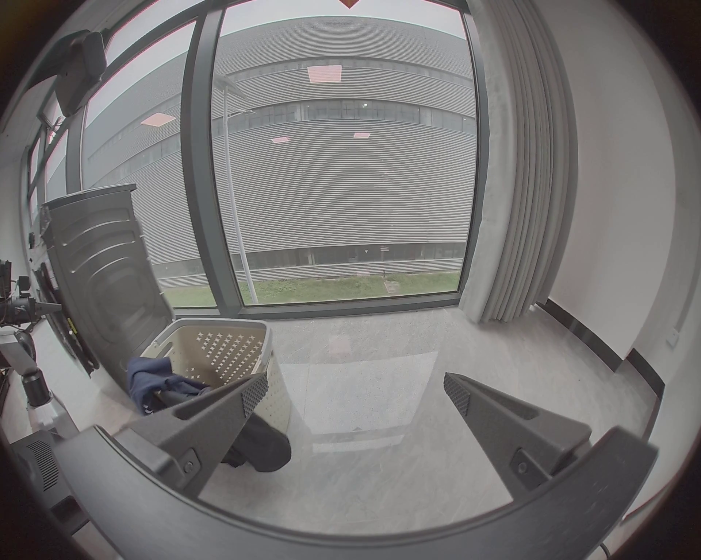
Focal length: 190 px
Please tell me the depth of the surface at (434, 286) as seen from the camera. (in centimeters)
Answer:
Around 118.6 cm.
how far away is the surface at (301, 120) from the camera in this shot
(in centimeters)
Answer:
71.9 cm.
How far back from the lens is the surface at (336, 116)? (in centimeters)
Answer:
Approximately 72.8 cm.
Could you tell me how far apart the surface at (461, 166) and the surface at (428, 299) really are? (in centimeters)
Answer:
Estimated: 81.8 cm.
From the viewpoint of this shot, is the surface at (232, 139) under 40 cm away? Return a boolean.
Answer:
False
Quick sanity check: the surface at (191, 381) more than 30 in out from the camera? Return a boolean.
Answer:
False
